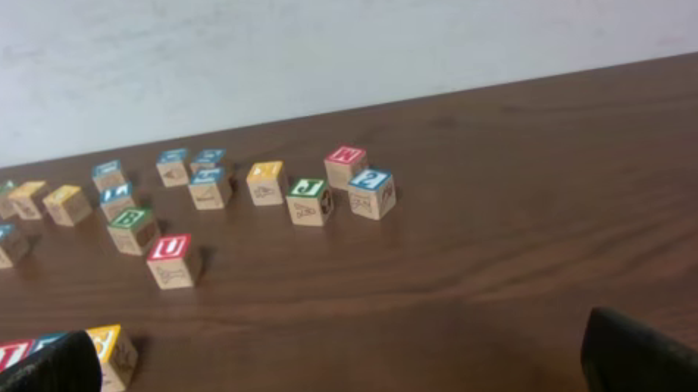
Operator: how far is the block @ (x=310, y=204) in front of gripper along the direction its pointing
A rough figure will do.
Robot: about 29 cm
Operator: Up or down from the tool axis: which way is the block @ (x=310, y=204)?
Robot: down
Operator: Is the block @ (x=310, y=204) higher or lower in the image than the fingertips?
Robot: higher
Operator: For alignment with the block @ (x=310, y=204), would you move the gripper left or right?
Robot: left
